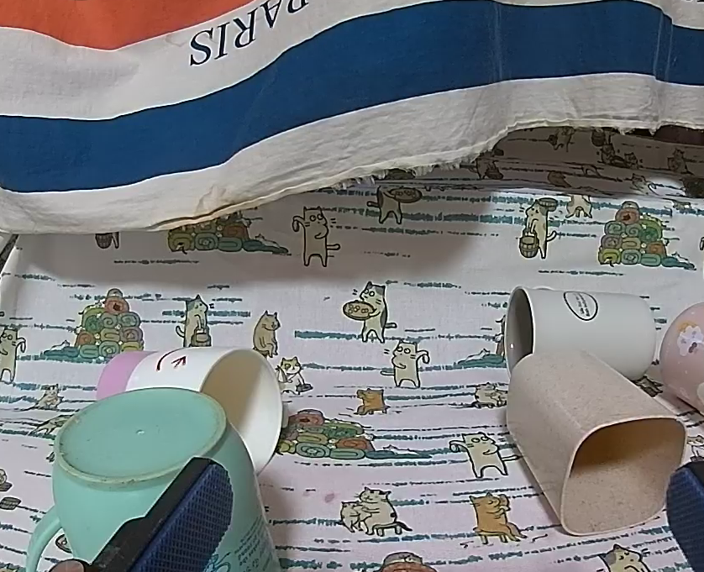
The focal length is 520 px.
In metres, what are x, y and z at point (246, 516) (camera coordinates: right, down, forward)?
(-0.041, 0.083, 0.174)

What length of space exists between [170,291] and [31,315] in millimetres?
158

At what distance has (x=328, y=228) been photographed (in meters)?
0.44

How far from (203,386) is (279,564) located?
99 mm

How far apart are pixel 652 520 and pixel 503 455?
10.6cm

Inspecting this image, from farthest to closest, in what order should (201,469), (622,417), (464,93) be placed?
(464,93)
(622,417)
(201,469)

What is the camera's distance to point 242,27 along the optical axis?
0.38m

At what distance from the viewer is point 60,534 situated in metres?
0.23

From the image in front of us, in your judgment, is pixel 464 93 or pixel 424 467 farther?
pixel 464 93

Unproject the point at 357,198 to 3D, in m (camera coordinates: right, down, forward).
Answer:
(0.004, -0.075, 0.442)

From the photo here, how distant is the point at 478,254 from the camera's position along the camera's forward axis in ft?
1.47

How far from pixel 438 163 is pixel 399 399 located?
0.18 meters

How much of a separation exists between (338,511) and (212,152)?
0.27m

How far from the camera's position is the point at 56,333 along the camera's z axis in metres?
0.44

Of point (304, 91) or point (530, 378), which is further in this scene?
point (304, 91)

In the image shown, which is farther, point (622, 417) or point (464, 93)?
point (464, 93)

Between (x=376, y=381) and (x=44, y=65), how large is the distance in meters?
0.40

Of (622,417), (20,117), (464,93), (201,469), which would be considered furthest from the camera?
(20,117)

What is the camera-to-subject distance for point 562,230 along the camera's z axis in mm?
439

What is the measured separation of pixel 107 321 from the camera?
44.4cm

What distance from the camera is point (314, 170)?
0.34 m

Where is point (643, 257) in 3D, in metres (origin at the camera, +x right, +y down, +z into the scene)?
(0.277, -0.030, 0.438)

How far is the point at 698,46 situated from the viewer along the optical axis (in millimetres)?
404
